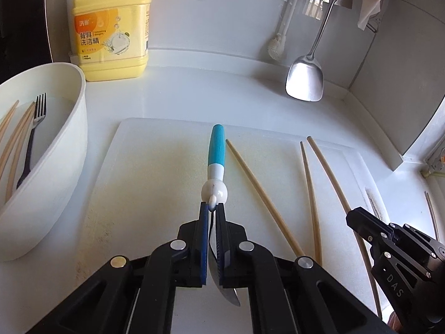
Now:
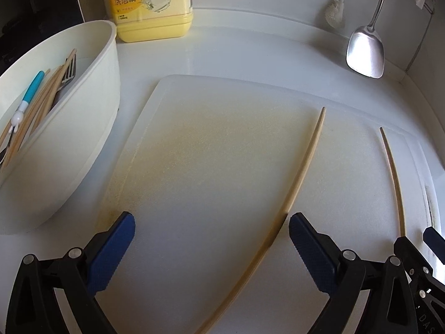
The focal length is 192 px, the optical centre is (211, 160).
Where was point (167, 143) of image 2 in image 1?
[130, 178]
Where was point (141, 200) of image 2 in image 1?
[115, 224]
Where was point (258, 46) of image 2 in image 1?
[205, 84]
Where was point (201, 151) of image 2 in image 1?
[158, 184]
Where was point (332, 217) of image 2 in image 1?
[268, 225]
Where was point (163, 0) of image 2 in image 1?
[123, 43]
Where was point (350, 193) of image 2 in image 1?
[283, 205]
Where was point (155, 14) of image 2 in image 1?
[115, 56]
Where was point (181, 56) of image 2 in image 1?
[137, 98]
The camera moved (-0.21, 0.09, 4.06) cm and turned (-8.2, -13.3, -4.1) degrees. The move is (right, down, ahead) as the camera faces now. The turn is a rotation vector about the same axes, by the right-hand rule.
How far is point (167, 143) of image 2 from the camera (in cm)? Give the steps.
Same point in image 1: (130, 178)
Lens distortion: too large to triangulate
Depth: about 14.7 cm
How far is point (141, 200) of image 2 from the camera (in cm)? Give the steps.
Same point in image 1: (115, 224)
Lens distortion: too large to triangulate
Depth: about 12.3 cm
